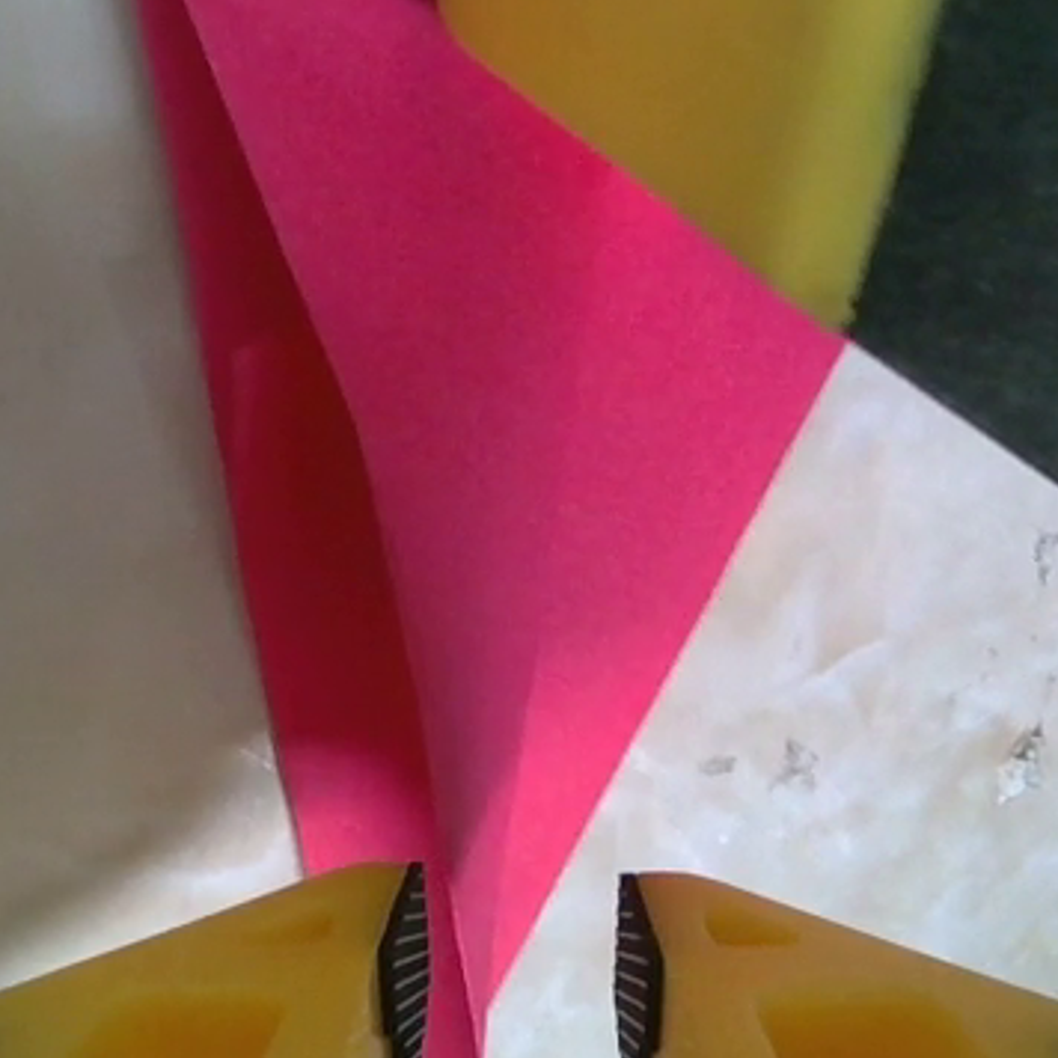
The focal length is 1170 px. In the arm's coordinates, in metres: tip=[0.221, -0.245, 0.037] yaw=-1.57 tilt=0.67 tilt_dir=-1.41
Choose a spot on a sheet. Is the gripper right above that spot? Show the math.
Sheet: pixel (476, 459)
Going straight down, the gripper lands at: (376, 792)
Error right in the picture ≈ 0.011 m
Error up in the picture ≈ 0.031 m
Picture right, in the arm's axes = (cos(yaw), sin(yaw)) = (cos(-1.57), sin(-1.57)) = (0.001, -1.000)
Picture up, in the arm's axes = (-sin(yaw), cos(yaw)) = (1.000, 0.001)
Move = error right × picture right + error up × picture up = 0.011 × (0.001, -1.000) + 0.031 × (1.000, 0.001) = (0.031, -0.011) m
Target = tip + move = (0.221, -0.245) + (0.031, -0.011) = (0.252, -0.256) m
Distance to move = √(0.031² + (-0.011)²) = 0.033 m
Lined up (within 0.02 m)? 0.033 ≥ 0.02, so no
